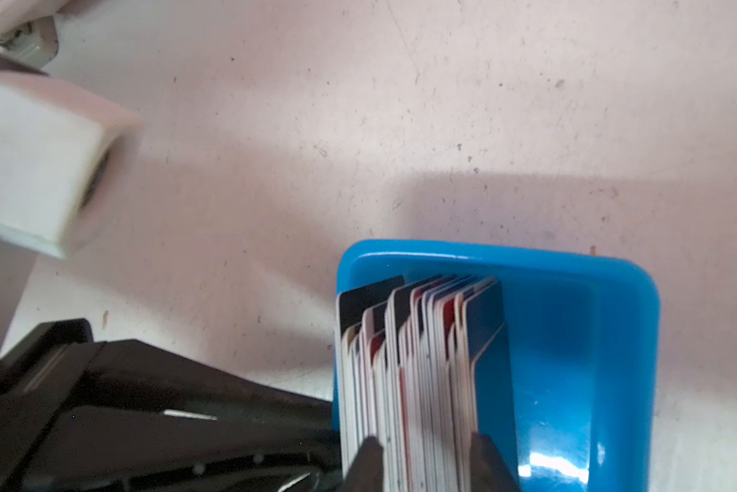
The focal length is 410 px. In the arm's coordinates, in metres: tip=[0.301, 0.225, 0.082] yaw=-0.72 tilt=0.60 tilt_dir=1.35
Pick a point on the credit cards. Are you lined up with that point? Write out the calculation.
Credit cards: at (430, 344)
Spot straight below the gripper: (419, 453)
Error right in the image: about 0.003 m
Error up in the image: about 0.025 m
Image right, in the arm's axes = (cos(yaw), sin(yaw)) = (cos(-0.72), sin(-0.72)) = (0.752, -0.659)
Image up, in the arm's axes = (-sin(yaw), cos(yaw)) = (0.659, 0.752)
Move = error right * image right + error up * image up = 0.003 * (0.752, -0.659) + 0.025 * (0.659, 0.752) = (0.019, 0.017) m
New position = tip + move = (0.301, 0.225) + (0.019, 0.017) = (0.320, 0.242) m
Length of the move = sqrt(0.019^2 + 0.017^2) = 0.025 m
Lined up (within 0.02 m)? 0.025 >= 0.02, so no
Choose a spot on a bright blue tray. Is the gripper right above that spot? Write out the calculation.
Bright blue tray: at (587, 344)
Spot straight below the gripper: (419, 453)
Error right in the image: about 0.043 m
Error up in the image: about 0.015 m
Image right, in the arm's axes = (cos(yaw), sin(yaw)) = (cos(-0.72), sin(-0.72)) = (0.752, -0.659)
Image up, in the arm's axes = (-sin(yaw), cos(yaw)) = (0.659, 0.752)
Move = error right * image right + error up * image up = 0.043 * (0.752, -0.659) + 0.015 * (0.659, 0.752) = (0.042, -0.017) m
New position = tip + move = (0.301, 0.225) + (0.042, -0.017) = (0.343, 0.208) m
Length of the move = sqrt(0.042^2 + (-0.017)^2) = 0.045 m
Lined up (within 0.02 m)? 0.045 >= 0.02, so no
